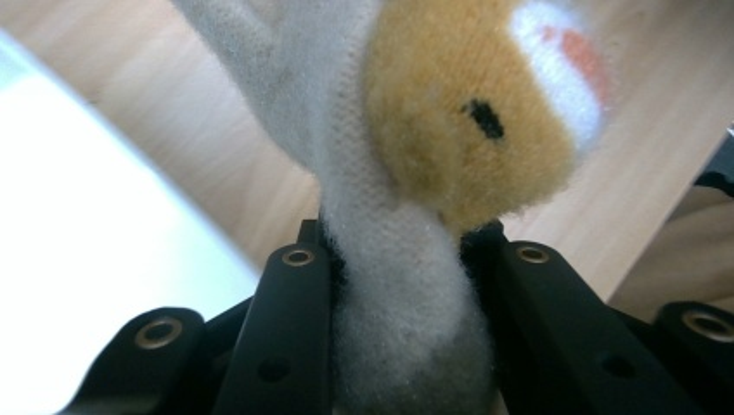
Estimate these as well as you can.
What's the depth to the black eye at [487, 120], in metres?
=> 0.063 metres.
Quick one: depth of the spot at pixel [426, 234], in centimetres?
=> 7.1 centimetres.
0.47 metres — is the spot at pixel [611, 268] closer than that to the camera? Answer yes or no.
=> Yes.
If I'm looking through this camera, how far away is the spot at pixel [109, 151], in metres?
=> 0.233 metres.
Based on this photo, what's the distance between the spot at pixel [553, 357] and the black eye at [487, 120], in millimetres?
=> 38 millimetres.
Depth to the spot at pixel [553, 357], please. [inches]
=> 2.1 inches.
